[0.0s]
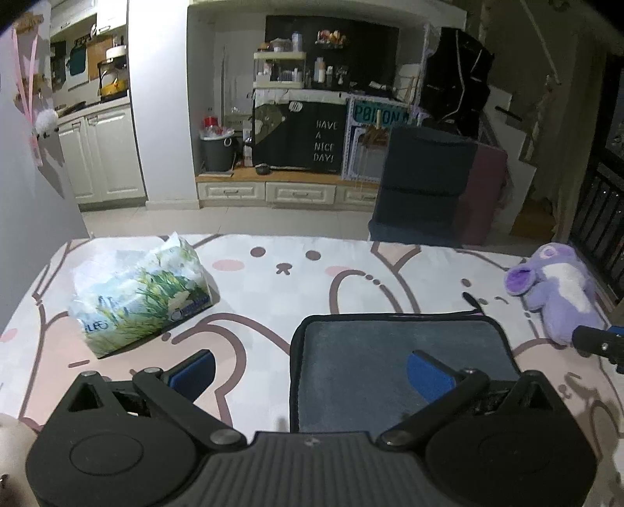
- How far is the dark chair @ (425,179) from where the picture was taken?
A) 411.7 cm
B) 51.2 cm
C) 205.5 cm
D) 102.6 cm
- D)
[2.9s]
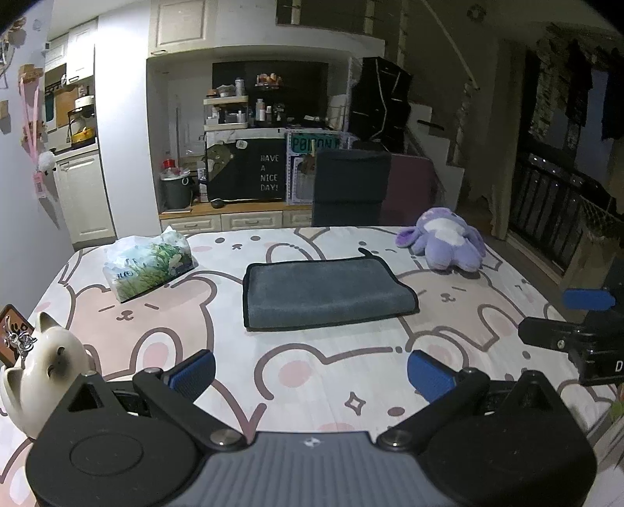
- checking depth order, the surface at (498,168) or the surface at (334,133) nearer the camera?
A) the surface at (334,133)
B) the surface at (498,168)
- A)
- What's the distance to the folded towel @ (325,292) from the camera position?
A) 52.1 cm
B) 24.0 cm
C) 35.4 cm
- A)
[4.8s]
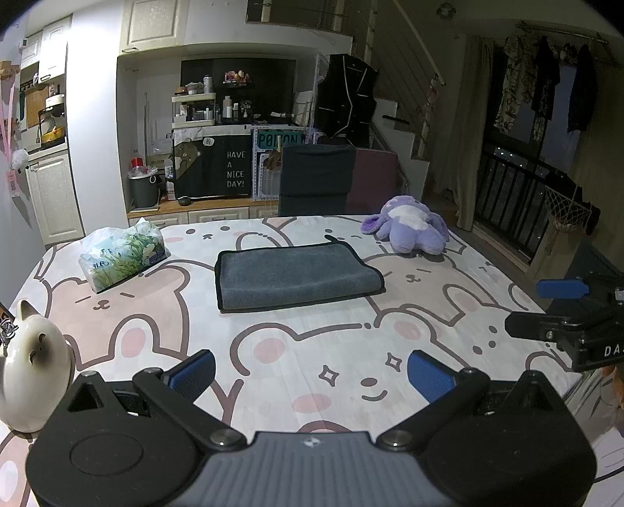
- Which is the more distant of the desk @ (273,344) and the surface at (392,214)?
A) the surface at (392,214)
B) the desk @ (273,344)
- A)
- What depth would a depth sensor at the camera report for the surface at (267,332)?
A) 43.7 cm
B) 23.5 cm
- A)
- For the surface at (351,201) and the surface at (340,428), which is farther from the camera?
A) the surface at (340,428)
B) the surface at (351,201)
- B)
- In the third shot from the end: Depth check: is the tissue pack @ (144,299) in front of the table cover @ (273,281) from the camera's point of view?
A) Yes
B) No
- A)
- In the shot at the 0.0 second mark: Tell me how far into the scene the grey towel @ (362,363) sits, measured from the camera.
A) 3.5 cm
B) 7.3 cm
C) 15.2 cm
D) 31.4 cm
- D)
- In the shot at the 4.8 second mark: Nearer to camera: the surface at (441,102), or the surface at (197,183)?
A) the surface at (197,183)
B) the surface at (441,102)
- A)
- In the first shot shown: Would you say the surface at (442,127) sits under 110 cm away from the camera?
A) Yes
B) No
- B)
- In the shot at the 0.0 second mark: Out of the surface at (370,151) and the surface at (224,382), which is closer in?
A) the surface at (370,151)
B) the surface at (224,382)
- B)
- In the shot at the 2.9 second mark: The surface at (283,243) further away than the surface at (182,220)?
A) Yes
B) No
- B)
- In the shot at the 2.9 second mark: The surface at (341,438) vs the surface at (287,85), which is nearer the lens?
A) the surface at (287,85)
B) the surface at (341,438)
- B)
